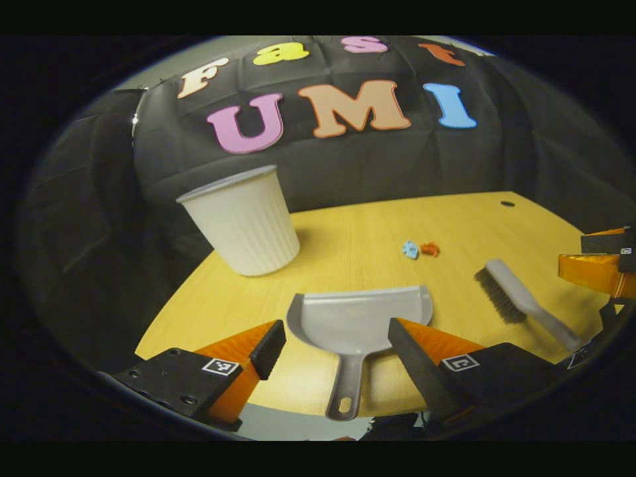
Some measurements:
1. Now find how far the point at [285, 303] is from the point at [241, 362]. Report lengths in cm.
26.5 cm
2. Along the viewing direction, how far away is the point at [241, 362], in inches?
3.3 in
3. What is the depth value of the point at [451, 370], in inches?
2.3 in
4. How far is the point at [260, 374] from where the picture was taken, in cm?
9.3 cm
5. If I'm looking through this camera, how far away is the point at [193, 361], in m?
0.072 m
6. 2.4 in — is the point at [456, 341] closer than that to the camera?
no
